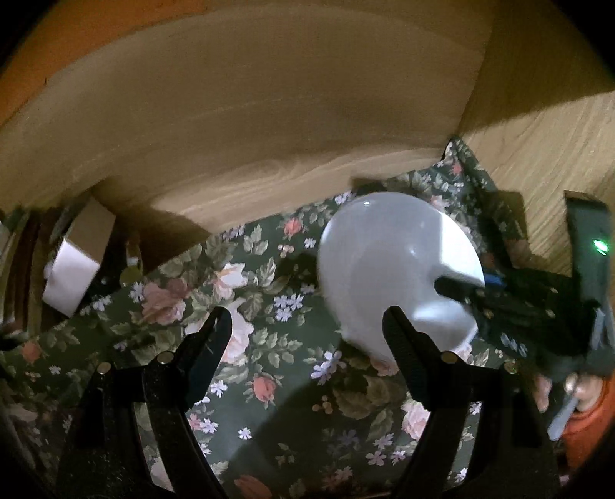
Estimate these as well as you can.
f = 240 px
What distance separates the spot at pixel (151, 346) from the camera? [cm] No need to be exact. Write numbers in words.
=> Fifteen centimetres
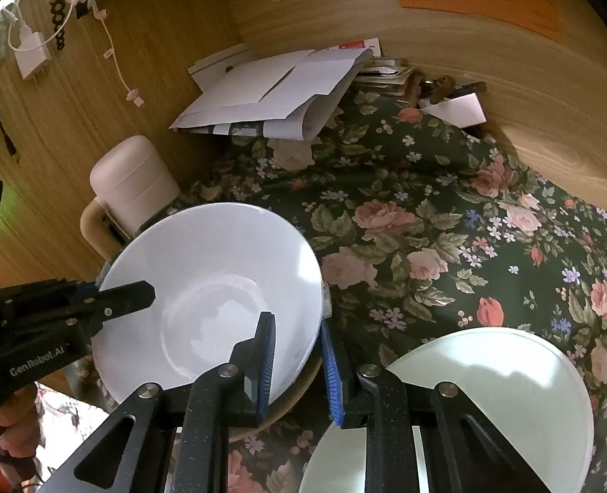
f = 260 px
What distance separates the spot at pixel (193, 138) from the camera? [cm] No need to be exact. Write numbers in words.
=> Thirty-one centimetres
